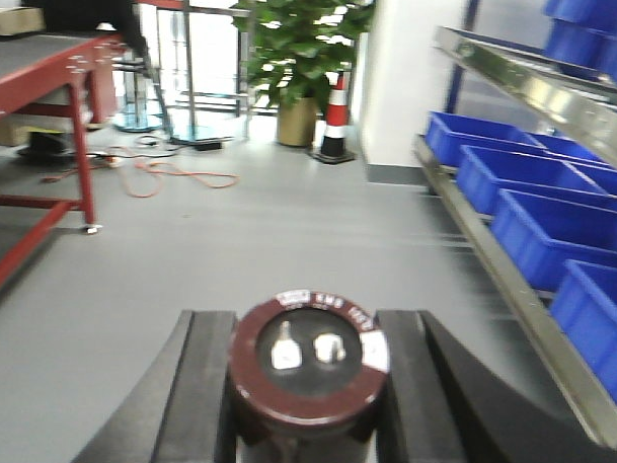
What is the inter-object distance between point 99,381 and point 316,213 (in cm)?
123.7

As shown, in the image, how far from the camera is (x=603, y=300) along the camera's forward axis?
3.842ft

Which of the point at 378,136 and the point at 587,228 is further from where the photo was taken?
the point at 378,136

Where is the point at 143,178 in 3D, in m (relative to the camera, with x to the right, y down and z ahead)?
(-0.844, -0.271, 2.554)

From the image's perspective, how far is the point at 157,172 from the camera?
8.611 ft

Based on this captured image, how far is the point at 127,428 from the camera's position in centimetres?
8.4

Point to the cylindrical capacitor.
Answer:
(307, 362)

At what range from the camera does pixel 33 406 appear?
1390mm

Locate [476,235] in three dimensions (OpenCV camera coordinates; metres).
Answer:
(0.585, 0.013, 1.754)

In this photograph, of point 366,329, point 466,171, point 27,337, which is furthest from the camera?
point 466,171

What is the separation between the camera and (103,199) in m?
2.359

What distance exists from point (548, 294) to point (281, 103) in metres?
1.965

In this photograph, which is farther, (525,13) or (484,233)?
(525,13)

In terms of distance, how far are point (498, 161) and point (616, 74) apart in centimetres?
48.8

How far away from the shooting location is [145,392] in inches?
3.69

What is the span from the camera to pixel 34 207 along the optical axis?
205.8 centimetres

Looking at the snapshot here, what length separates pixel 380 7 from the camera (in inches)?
102.75

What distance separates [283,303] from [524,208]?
172.7 cm
